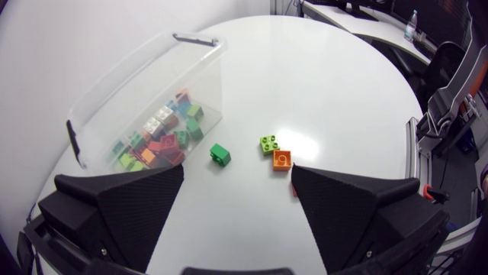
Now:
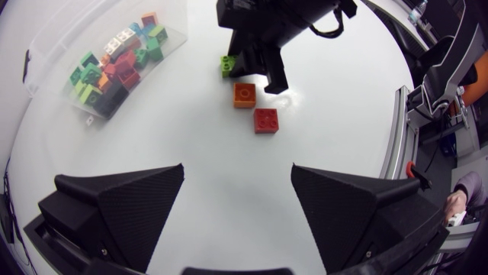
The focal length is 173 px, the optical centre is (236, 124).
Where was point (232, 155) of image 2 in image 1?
[277, 217]
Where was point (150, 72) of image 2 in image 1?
[193, 150]
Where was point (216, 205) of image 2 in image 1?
[267, 258]
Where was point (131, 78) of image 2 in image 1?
[178, 156]
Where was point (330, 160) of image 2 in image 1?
hidden
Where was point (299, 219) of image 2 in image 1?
hidden
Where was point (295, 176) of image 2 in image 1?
on the gripper
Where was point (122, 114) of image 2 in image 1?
hidden
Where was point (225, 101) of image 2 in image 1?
[265, 173]
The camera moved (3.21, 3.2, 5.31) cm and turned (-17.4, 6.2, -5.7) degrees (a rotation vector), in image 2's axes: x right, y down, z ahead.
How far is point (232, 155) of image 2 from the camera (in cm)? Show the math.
Match in image 1: (277, 217)
Lens distortion: too large to triangulate
Depth ≈ 23.9 cm
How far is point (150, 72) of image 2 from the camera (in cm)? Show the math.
Match in image 1: (193, 150)
Lens distortion: too large to triangulate
Depth ≈ 27.8 cm
